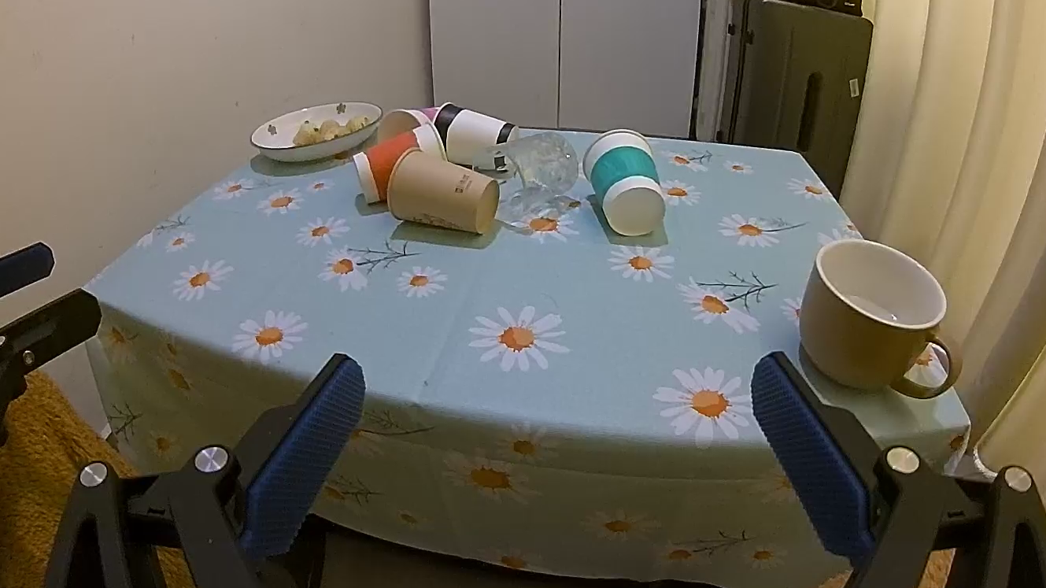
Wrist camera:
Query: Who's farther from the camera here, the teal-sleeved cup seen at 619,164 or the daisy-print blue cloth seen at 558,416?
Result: the teal-sleeved cup
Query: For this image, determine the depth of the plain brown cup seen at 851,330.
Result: about 9.6 in
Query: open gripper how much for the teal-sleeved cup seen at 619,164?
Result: about 2.4 in
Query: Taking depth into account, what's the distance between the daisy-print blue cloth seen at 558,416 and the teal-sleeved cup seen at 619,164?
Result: about 9.8 in
